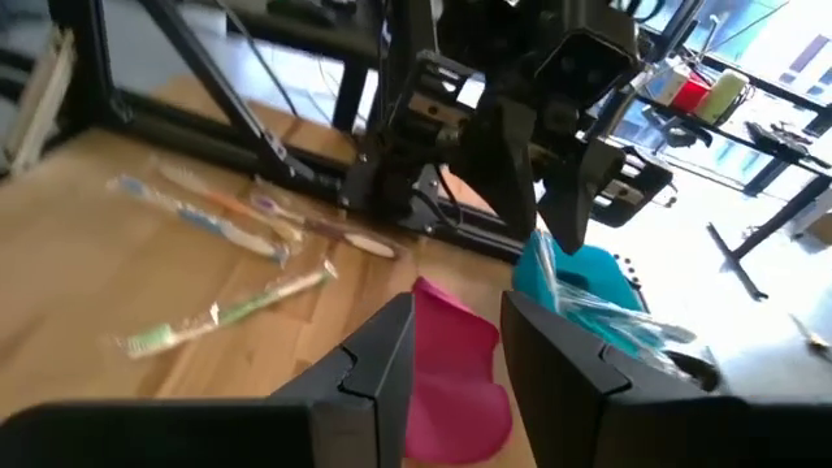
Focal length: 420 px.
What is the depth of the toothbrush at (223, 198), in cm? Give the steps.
Real size ~ 18.2 cm
Opposite edges: (160, 166), (302, 239)
Size in pixels = sqrt((302 - 160)**2 + (239 - 166)**2) = 160 px
Depth = focal length * real size / size in pixels = 420 * 18.2 / 160 = 47.8 cm
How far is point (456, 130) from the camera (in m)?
0.255
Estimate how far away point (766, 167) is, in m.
3.396
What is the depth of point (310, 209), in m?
0.497
